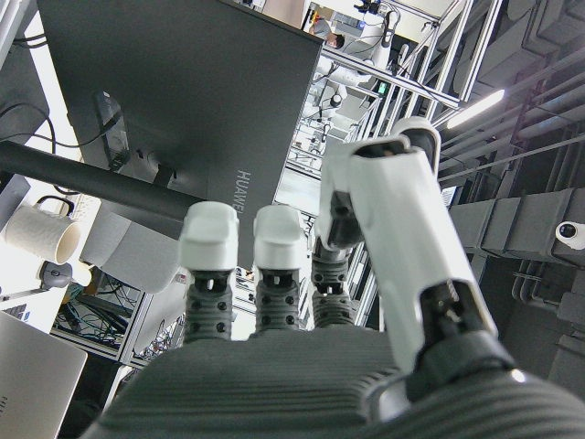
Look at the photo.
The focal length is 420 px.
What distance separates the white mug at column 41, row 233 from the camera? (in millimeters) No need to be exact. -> 724 mm.
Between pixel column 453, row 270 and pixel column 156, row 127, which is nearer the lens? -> Pixel column 453, row 270.
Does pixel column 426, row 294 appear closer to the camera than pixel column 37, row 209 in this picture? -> Yes.
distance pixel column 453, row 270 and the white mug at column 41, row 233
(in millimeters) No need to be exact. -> 789 mm.
